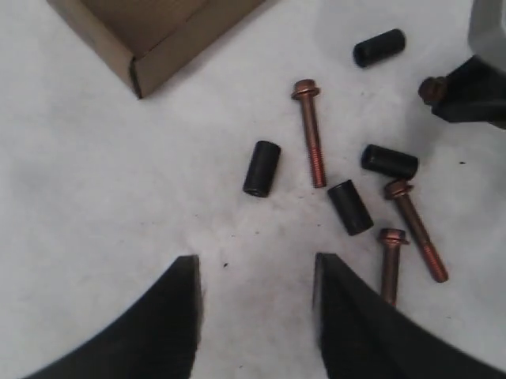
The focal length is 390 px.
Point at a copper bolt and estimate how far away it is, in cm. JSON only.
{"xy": [306, 90], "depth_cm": 26.6}
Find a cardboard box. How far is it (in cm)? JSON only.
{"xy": [145, 39], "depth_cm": 26.9}
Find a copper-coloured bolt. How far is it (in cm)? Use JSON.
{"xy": [392, 238], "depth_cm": 25.8}
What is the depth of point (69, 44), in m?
0.260
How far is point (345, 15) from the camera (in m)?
0.301
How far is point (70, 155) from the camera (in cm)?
24.4
